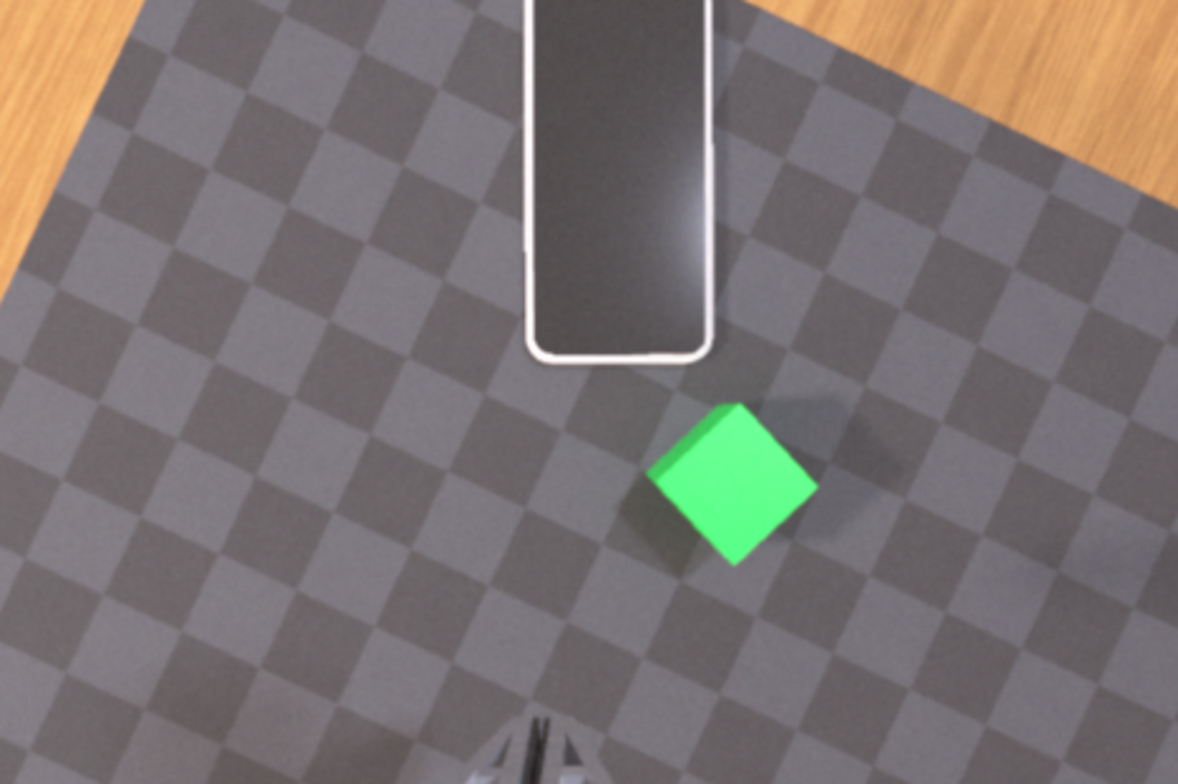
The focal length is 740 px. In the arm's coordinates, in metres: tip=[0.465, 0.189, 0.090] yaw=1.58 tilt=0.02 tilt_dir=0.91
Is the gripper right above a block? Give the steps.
Block: at (732, 481)
Spot straight below the gripper: (559, 582)
Offset right in the image ≈ 0.060 m
Offset up in the image ≈ 0.041 m
Image right, in the arm's axes = (cos(yaw), sin(yaw)) = (cos(1.58), sin(1.58)) = (-0.009, 1.000)
Image up, in the arm's axes = (-sin(yaw), cos(yaw)) = (-1.000, -0.009)
Move = offset right × image right + offset up × image up = 0.060 × (-0.009, 1.000) + 0.041 × (-1.000, -0.009) = (-0.042, 0.060) m
New position = tip + move = (0.465, 0.189) + (-0.042, 0.060) = (0.423, 0.249) m
Distance to move = √((-0.042)² + 0.060²) = 0.073 m
Lined up (within 0.02 m)? 0.073 ≥ 0.02, so no
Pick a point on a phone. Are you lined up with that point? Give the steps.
Phone: at (619, 169)
Spot straight below the gripper: (559, 582)
Offset right in the image ≈ 0.026 m
Offset up in the image ≈ 0.159 m
Image right, in the arm's axes = (cos(yaw), sin(yaw)) = (cos(1.58), sin(1.58)) = (-0.009, 1.000)
Image up, in the arm's axes = (-sin(yaw), cos(yaw)) = (-1.000, -0.009)
Move = offset right × image right + offset up × image up = 0.026 × (-0.009, 1.000) + 0.159 × (-1.000, -0.009) = (-0.159, 0.025) m
New position = tip + move = (0.465, 0.189) + (-0.159, 0.025) = (0.306, 0.214) m
Distance to move = √((-0.159)² + 0.025²) = 0.161 m
Lined up (within 0.02 m)? 0.161 ≥ 0.02, so no
